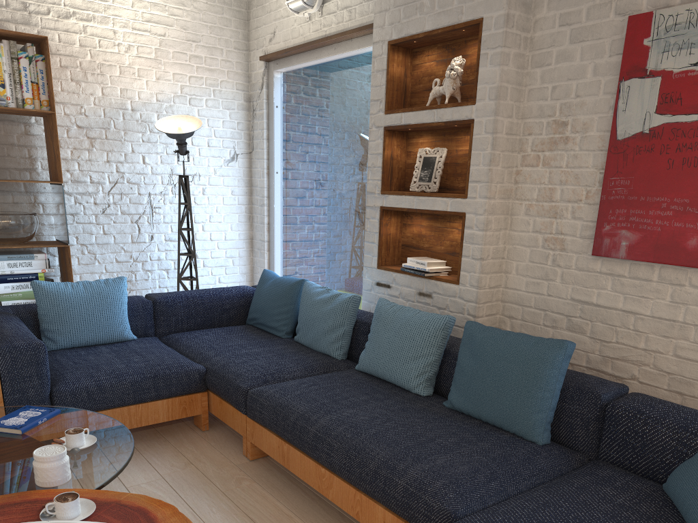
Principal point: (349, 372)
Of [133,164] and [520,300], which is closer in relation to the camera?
[520,300]

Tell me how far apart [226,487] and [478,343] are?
4.39ft

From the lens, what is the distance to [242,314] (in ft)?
13.8

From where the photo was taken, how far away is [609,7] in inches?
97.2

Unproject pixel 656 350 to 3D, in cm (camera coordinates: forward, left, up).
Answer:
(254, -131, 9)

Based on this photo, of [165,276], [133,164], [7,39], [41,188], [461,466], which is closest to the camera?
[461,466]

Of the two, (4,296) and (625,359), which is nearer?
(625,359)

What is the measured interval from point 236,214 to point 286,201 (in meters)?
0.51

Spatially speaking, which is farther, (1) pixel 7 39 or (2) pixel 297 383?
(1) pixel 7 39

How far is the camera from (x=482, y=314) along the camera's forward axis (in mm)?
3102

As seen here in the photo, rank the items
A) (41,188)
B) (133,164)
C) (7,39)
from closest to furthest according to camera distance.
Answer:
(7,39) < (41,188) < (133,164)

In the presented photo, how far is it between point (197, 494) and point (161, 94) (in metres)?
3.26

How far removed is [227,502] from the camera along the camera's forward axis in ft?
8.73

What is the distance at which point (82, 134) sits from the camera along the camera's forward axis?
4.23m

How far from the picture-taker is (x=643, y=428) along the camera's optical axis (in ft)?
7.08

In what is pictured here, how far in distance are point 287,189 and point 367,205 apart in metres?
1.41

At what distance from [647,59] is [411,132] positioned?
4.62 ft

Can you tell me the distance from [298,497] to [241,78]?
367cm

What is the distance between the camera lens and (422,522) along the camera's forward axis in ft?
6.57

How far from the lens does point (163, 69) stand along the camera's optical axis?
4.44 m

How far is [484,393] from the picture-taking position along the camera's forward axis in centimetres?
251

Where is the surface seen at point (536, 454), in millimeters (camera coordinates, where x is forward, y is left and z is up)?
(2272, -718, -315)

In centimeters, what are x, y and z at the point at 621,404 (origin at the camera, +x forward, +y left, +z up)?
(223, -103, -12)
